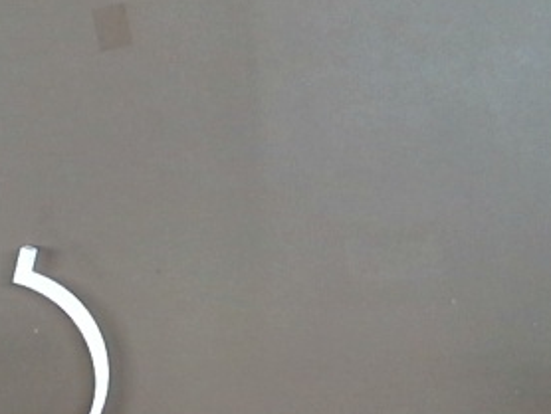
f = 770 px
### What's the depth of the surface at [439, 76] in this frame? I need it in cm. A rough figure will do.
57 cm

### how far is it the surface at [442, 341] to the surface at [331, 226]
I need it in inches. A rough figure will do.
5 in

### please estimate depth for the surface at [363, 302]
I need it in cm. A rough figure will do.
57 cm

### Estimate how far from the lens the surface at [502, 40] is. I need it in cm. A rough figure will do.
57 cm

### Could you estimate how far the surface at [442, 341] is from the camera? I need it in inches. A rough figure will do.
23 in

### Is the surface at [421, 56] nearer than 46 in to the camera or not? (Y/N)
Y

